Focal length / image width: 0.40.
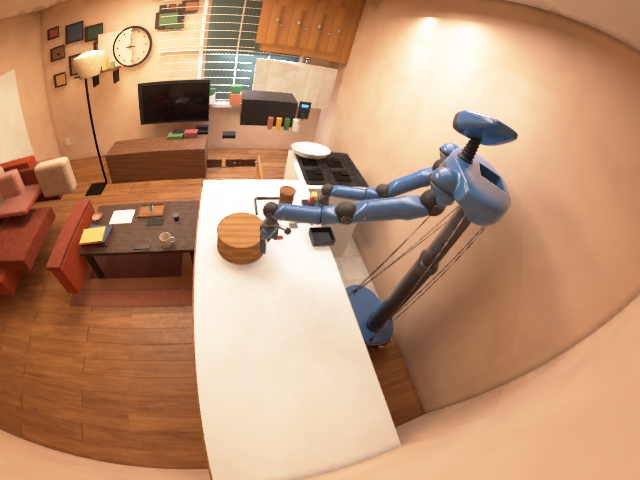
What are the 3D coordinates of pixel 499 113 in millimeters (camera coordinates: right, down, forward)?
(1020, -719, 1101)

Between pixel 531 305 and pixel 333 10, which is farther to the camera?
pixel 333 10

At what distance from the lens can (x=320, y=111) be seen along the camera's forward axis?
3.780m

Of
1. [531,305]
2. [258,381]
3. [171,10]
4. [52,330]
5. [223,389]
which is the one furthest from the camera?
[171,10]

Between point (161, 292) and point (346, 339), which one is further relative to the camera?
point (161, 292)

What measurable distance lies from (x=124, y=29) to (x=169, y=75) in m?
1.022

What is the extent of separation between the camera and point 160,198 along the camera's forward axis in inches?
107.29

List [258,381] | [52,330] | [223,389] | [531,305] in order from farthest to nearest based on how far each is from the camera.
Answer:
[52,330]
[531,305]
[258,381]
[223,389]

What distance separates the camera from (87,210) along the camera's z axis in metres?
1.703

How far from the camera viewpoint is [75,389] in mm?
1118

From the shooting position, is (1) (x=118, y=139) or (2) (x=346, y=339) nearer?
(2) (x=346, y=339)

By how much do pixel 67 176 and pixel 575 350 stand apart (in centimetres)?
380.0

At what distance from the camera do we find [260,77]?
2.698 meters

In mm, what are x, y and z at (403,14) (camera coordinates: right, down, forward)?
(768, -2074, 1654)

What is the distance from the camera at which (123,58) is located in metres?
2.140

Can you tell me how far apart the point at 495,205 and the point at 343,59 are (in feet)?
9.685

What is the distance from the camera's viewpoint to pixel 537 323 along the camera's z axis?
952 millimetres

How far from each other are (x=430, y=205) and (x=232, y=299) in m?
0.975

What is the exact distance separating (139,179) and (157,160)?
1.365ft

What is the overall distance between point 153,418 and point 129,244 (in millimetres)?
1366

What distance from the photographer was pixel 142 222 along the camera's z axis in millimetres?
1906

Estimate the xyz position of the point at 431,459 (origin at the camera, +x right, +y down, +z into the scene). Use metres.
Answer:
(0.310, 0.611, 0.489)

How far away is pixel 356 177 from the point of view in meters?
2.211
